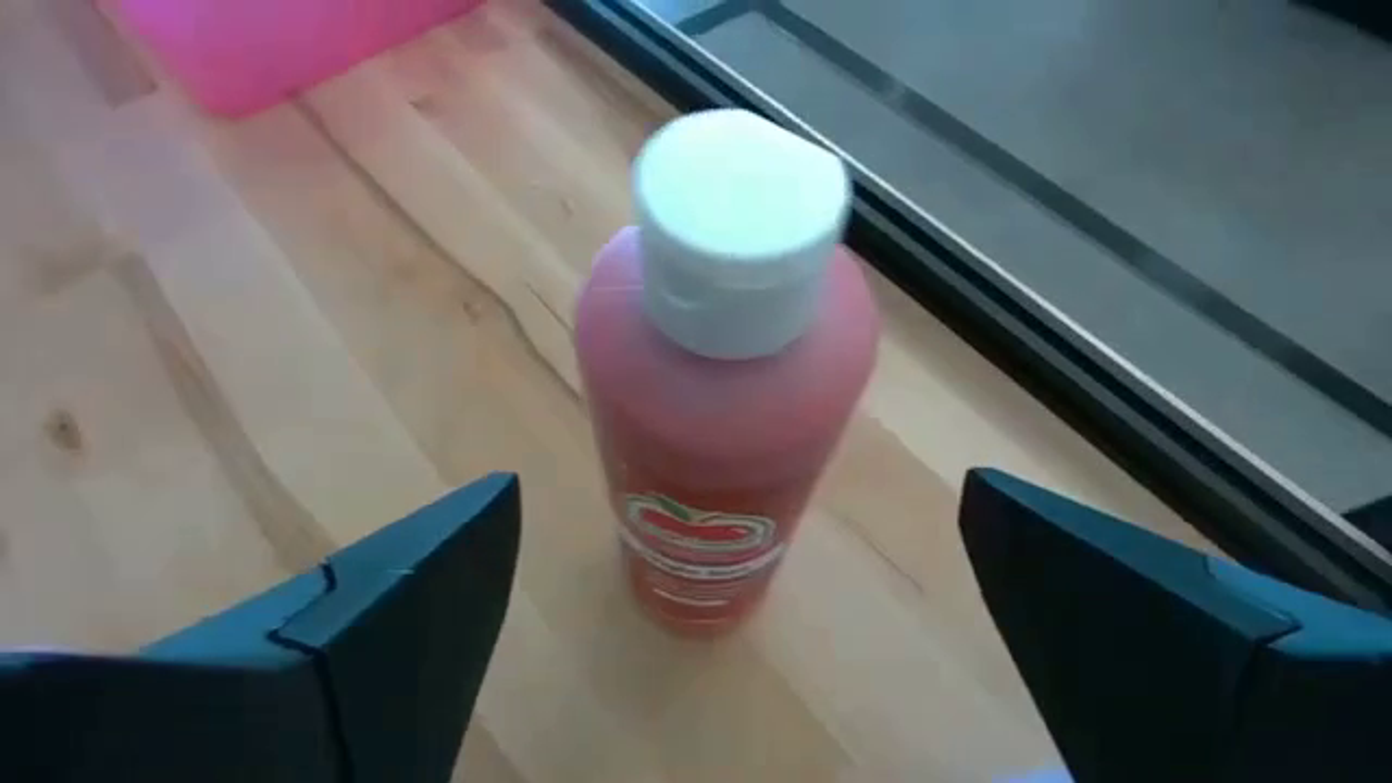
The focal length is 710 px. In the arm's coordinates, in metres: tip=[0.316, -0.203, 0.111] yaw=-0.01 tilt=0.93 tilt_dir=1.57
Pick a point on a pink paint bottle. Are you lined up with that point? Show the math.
Pink paint bottle: at (729, 373)
Going straight down, the gripper lands at: (760, 504)
Gap right in the image ≈ -0.005 m
Gap up in the image ≈ 0.012 m
Image right, in the arm's axes = (cos(yaw), sin(yaw)) = (cos(-0.01), sin(-0.01)) = (1.000, -0.010)
Image up, in the arm's axes = (-sin(yaw), cos(yaw)) = (0.010, 1.000)
Move = gap right * image right + gap up * image up = -0.005 * (1.000, -0.010) + 0.012 * (0.010, 1.000) = (-0.005, 0.012) m
Goal = tip + move = (0.316, -0.203) + (-0.005, 0.012) = (0.311, -0.191) m
Distance to move = sqrt((-0.005)^2 + 0.012^2) = 0.013 m
Lined up (within 0.02 m)? 0.013 < 0.02, so yes
